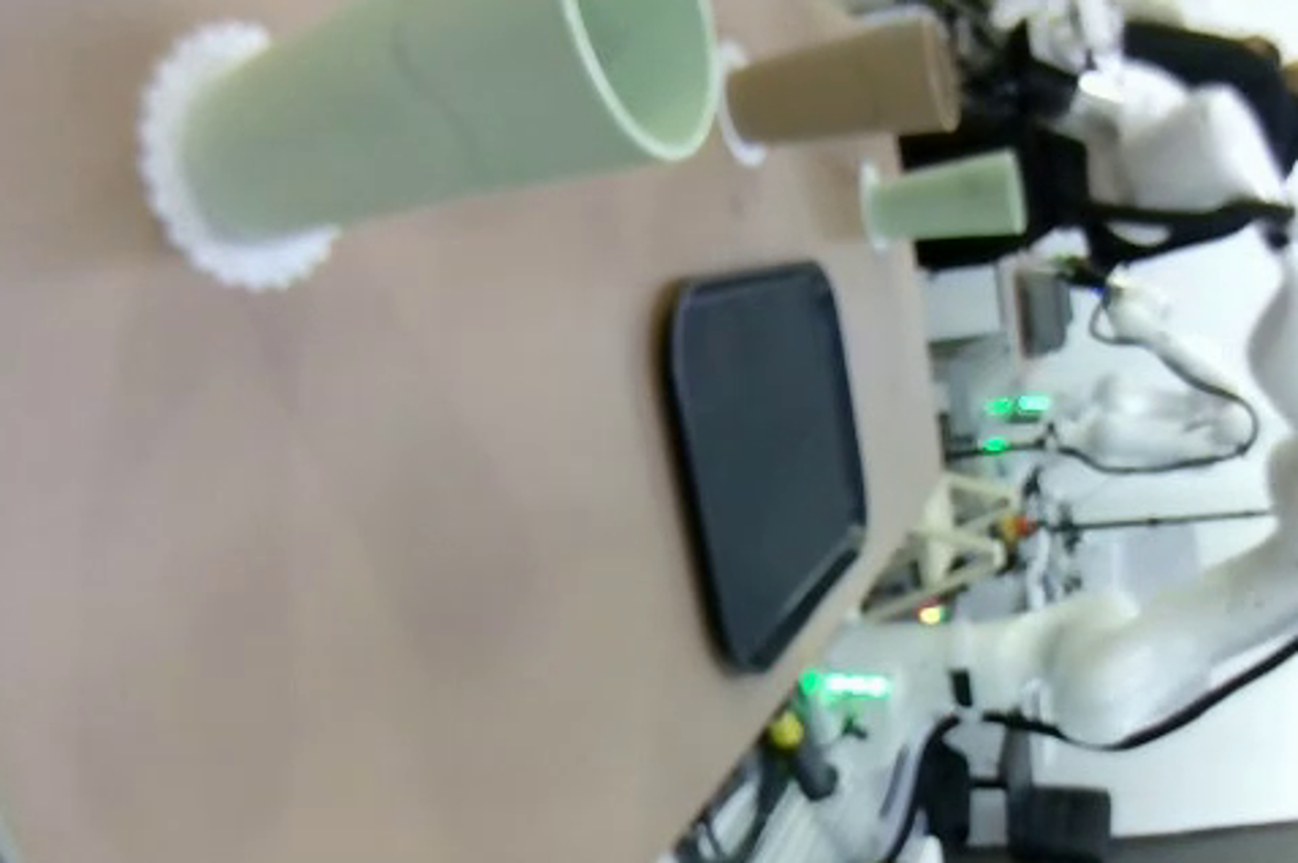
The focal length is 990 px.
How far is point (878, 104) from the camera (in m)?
0.65
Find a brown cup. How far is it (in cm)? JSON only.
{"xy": [878, 80], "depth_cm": 64.2}
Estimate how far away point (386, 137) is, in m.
0.23
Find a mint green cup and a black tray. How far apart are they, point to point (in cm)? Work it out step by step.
Mint green cup: at (541, 52), depth ~ 20.0 cm
Black tray: at (769, 459), depth ~ 70.0 cm
Gap in the image plane ~ 5.8 cm
Depth gap = 70.0 - 20.0 = 50.0 cm
Distance = sqrt(gap in the image plane**2 + depth gap**2) = sqrt(5.8**2 + 50.0**2) = 50.3 cm
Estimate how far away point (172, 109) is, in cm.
26.2
